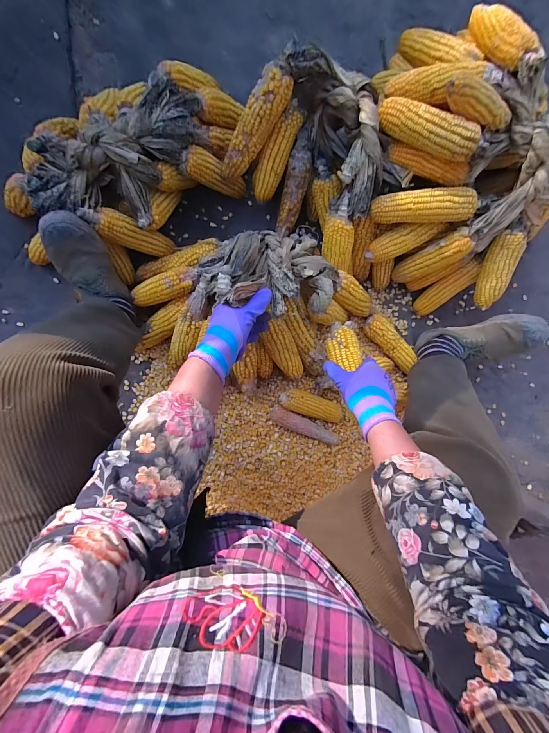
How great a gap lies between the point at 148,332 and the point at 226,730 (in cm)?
64.0

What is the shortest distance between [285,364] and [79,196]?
19.08 inches

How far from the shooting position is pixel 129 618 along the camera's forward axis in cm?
17.1

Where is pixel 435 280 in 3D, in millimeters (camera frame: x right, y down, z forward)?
(378, -203, 724)

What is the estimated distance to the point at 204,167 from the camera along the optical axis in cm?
61.9

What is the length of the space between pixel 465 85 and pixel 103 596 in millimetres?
764

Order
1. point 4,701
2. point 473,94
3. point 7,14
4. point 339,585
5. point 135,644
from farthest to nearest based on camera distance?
point 7,14 → point 473,94 → point 339,585 → point 135,644 → point 4,701

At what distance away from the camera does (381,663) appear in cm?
17.8

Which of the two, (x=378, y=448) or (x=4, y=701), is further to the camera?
(x=378, y=448)

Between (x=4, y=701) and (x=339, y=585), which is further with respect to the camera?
(x=339, y=585)

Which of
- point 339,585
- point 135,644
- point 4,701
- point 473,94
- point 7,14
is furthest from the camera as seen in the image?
point 7,14

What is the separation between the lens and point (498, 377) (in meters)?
0.842

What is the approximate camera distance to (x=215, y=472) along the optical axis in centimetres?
70.5

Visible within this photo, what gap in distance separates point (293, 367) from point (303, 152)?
0.427 meters

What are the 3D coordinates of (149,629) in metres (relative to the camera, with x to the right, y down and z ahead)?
(-0.067, 0.140, 0.164)

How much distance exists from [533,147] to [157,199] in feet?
2.283

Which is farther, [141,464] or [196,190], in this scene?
[196,190]

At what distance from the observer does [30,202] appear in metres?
0.587

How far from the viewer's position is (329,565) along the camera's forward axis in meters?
0.371

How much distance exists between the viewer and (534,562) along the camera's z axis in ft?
1.729

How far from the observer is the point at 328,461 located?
0.722 metres

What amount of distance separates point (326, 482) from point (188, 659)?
62.7 cm

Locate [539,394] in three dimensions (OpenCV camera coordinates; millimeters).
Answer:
(740, 77, 858)
